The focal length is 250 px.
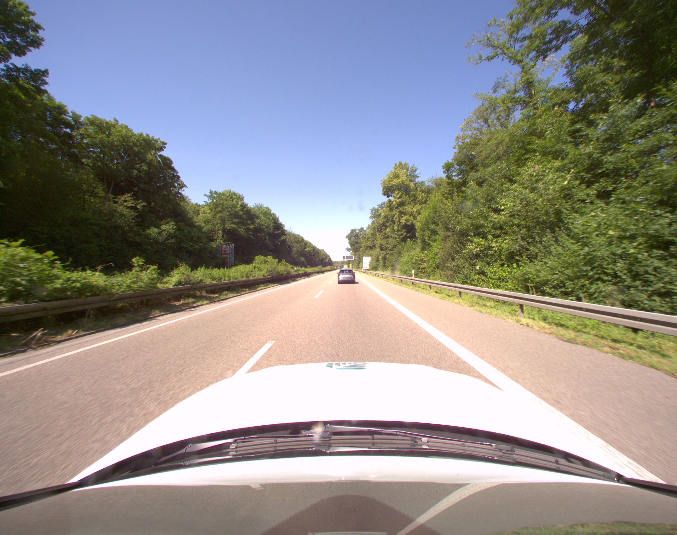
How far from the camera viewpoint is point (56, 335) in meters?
5.68

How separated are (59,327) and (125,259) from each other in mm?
26904

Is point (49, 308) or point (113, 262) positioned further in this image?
point (113, 262)

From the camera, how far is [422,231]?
23390mm

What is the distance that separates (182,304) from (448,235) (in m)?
16.2

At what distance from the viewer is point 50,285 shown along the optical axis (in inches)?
224

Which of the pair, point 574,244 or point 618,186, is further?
point 618,186

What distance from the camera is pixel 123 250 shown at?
2751cm

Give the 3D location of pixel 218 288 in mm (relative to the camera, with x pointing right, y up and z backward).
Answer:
(-6658, -1157, -13491)

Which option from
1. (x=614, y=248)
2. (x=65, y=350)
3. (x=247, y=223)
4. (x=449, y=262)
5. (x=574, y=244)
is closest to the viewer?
(x=65, y=350)

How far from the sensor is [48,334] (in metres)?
5.61

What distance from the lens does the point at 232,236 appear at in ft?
187

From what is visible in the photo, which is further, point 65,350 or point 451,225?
point 451,225

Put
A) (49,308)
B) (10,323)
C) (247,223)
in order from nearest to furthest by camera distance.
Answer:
(10,323) < (49,308) < (247,223)

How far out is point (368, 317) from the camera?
7719mm

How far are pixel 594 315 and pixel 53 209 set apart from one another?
103 feet

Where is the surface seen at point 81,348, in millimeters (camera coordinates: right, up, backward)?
(-5151, -1608, -4988)

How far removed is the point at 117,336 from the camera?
5.90 meters

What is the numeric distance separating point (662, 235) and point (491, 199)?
9.19 meters

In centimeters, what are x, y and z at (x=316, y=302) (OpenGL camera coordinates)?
(-123, -162, -1155)

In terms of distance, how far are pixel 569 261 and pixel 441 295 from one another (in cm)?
574

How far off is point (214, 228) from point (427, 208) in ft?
153

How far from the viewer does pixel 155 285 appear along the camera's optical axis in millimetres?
8928
